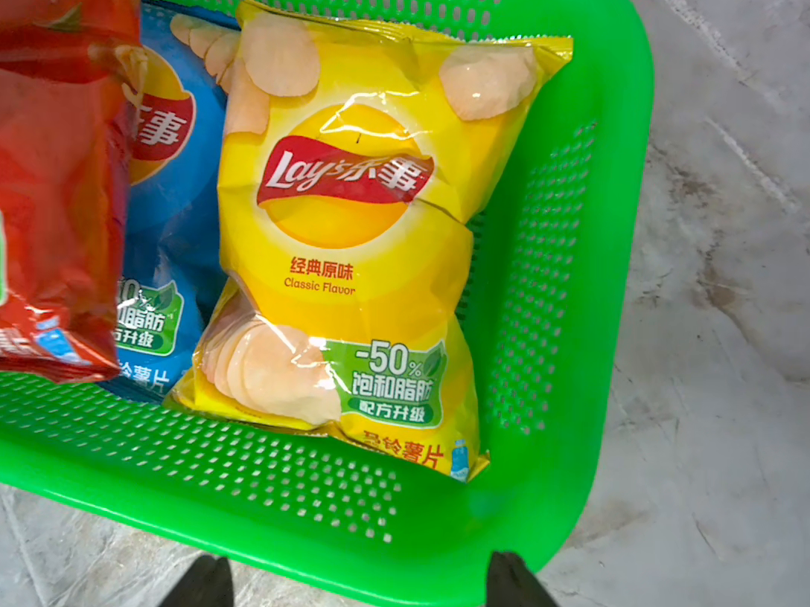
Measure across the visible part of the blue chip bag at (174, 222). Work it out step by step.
Physical size: about 20.0 cm
Edge pixels: (156, 401), (197, 9)
Size in the image = sqrt((197 - 156)^2 + (401 - 9)^2) = 394 px
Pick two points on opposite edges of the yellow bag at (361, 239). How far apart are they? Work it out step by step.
Physical size: about 18.7 cm
Edge pixels: (322, 432), (406, 26)
Size in the image = sqrt((406 - 322)^2 + (432 - 26)^2) = 415 px
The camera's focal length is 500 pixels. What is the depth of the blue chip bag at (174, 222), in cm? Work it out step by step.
Depth = focal length * physical size / size in the image = 500 * 20.0 / 394 = 25.4 cm
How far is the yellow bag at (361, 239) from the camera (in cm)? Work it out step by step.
Depth = focal length * physical size / size in the image = 500 * 18.7 / 415 = 22.5 cm
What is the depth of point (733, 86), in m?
0.298
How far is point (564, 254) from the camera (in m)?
0.213
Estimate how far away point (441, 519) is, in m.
0.211
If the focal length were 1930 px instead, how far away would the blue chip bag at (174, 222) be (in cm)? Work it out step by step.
Depth = focal length * physical size / size in the image = 1930 * 20.0 / 394 = 98.0 cm
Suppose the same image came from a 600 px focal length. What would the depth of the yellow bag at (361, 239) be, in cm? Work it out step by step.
Depth = focal length * physical size / size in the image = 600 * 18.7 / 415 = 27.0 cm
